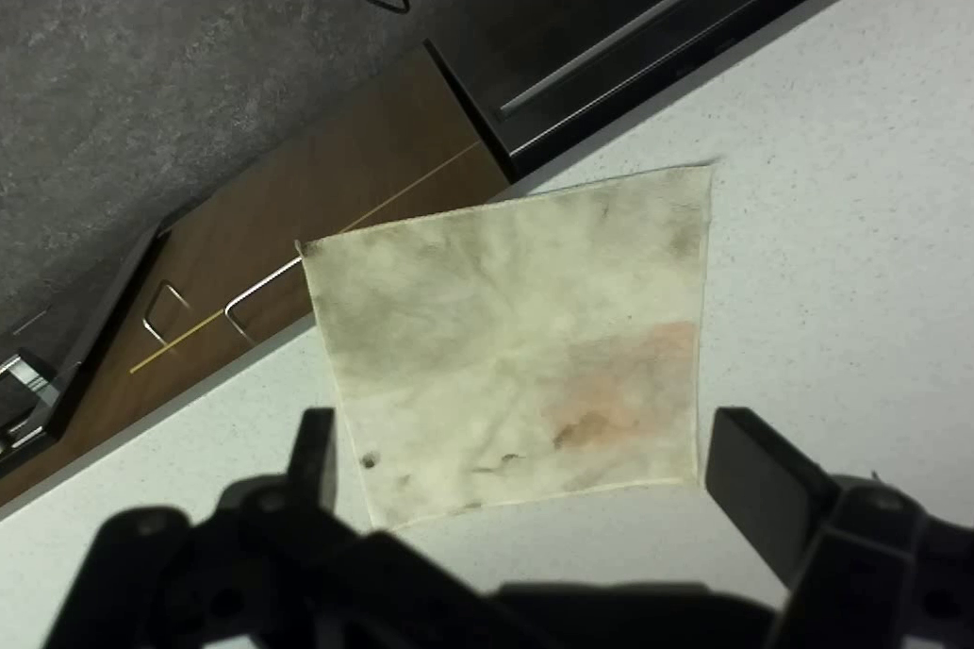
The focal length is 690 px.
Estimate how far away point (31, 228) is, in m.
1.42
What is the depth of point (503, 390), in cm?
56.7
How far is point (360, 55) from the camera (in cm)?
127.6
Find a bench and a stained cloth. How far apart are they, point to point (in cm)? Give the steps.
Bench: pixel (844, 235), depth: about 50.7 cm
Stained cloth: pixel (520, 348), depth: about 54.6 cm
Gap across the image: about 24.4 cm
Depth gap = 54.6 - 50.7 = 3.9 cm
Distance = sqrt(gap across the image^2 + depth gap^2) = sqrt(24.4^2 + 3.9^2) = 24.7 cm
